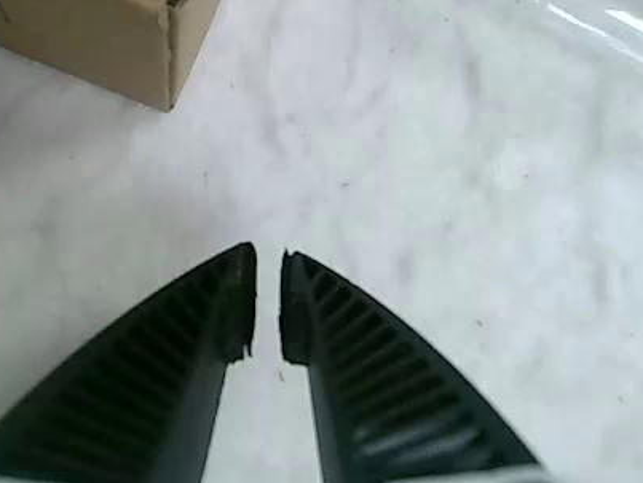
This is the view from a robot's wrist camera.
viewer distance to the point at x=559, y=171 (metres)	0.20
the point at x=347, y=77 distance from lens (metres)	0.19
closer one (the point at x=268, y=281, the point at x=460, y=397)	point at x=460, y=397
the point at x=106, y=112 distance from viewpoint (metres)	0.18
d(the point at x=268, y=281, the point at x=51, y=37) (metres)	0.07
d_depth(the point at x=468, y=26, the point at x=51, y=37) (metres)	0.05
range the point at x=106, y=112 to the point at x=559, y=171 (metres)	0.12
3D distance between the point at x=468, y=26 and the point at x=460, y=397 (metres)	0.13
